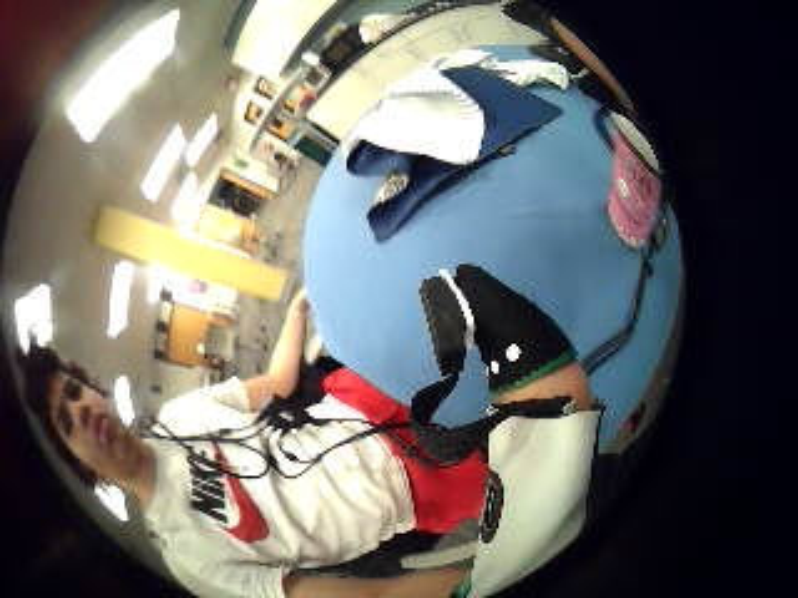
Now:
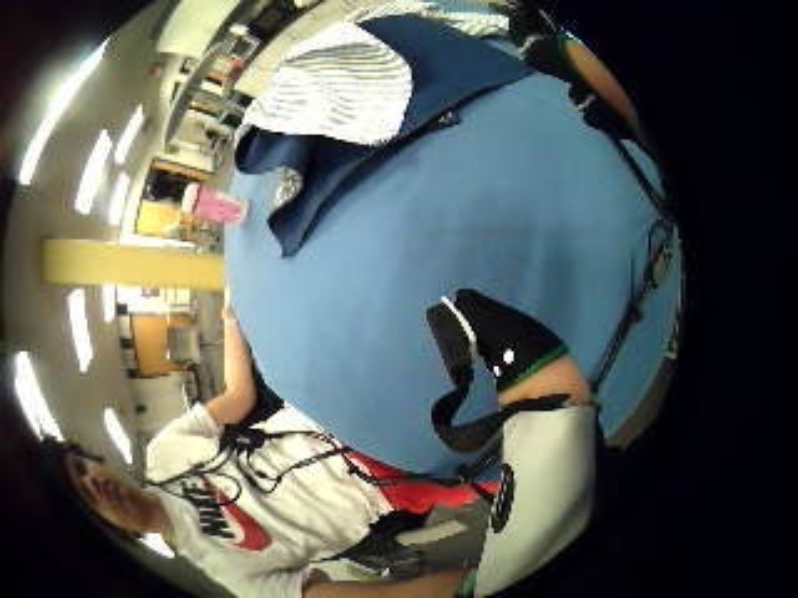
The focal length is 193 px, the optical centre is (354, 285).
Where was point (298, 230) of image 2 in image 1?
[392, 222]
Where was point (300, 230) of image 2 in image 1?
[395, 222]
